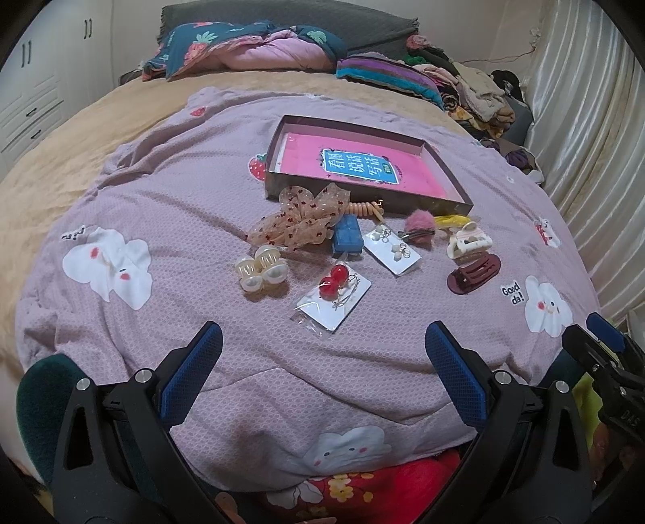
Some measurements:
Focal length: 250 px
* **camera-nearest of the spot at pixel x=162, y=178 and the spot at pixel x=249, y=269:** the spot at pixel x=249, y=269
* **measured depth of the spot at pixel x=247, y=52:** 88.4 cm
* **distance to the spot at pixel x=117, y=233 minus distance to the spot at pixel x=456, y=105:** -110.9 cm
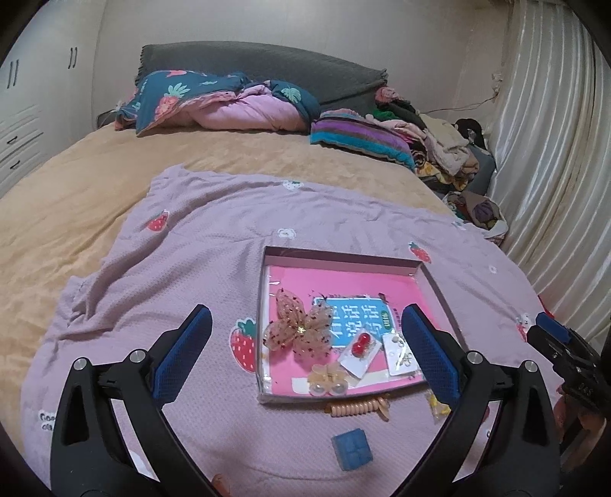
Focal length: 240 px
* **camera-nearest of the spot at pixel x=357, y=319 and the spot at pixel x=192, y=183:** the spot at pixel x=357, y=319
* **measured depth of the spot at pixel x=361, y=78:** 159.6 cm
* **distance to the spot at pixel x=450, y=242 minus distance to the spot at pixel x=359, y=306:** 23.9 cm
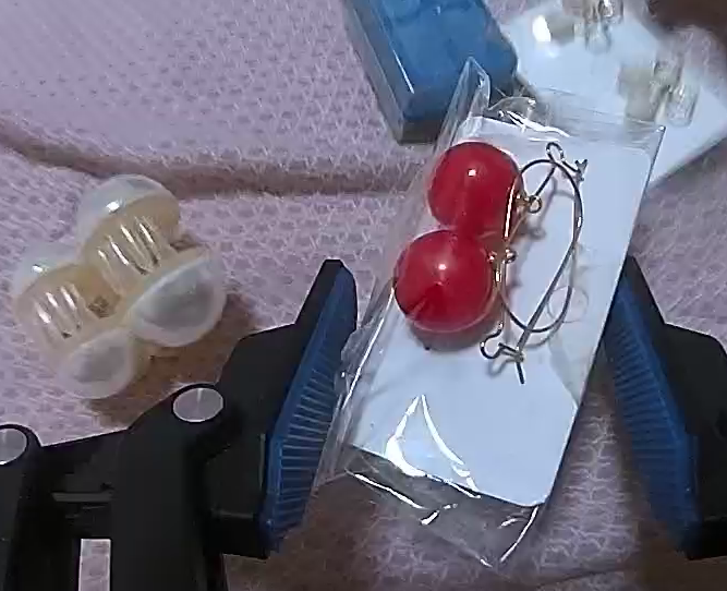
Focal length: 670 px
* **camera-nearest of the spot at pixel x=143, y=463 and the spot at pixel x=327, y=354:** the spot at pixel x=143, y=463
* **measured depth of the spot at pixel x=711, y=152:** 15.6 cm
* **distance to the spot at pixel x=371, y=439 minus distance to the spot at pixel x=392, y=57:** -2.6 cm
